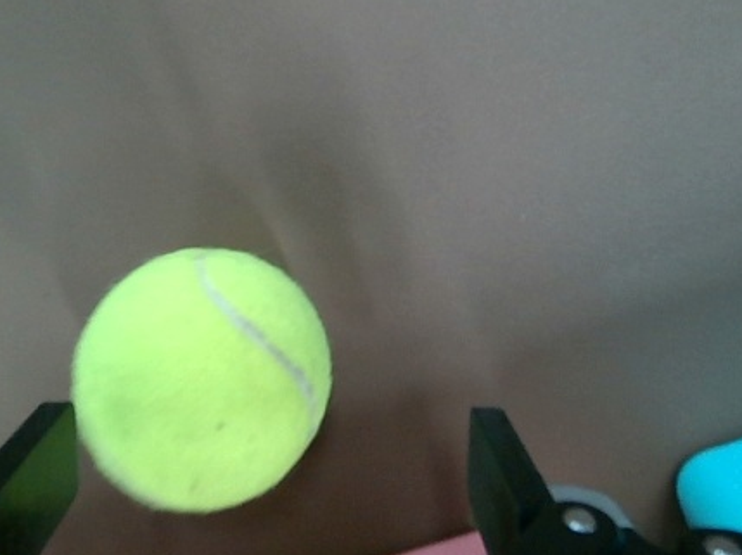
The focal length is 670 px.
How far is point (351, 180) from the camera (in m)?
0.196
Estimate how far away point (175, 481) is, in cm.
15.8
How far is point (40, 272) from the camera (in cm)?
20.9
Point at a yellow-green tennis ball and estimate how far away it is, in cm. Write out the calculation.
Location: (201, 362)
Edges: (202, 249), (202, 510)
Size in pixels = 510 − 249 = 261 px
Physical size ≈ 6.3 cm
Depth = focal length × physical size / size in pixels = 670 × 6.3 / 261 = 16.2 cm
